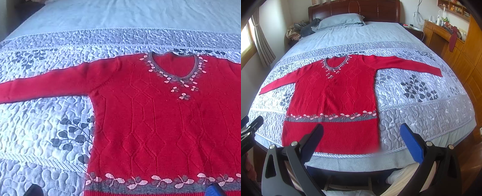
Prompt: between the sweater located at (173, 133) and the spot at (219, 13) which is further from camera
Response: spot at (219, 13)

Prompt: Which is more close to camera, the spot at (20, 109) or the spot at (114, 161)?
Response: spot at (114, 161)

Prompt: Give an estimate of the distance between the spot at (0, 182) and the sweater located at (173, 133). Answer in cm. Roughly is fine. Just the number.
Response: 36

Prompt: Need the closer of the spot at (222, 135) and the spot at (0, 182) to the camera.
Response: spot at (0, 182)

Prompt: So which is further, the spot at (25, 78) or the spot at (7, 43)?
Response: spot at (7, 43)

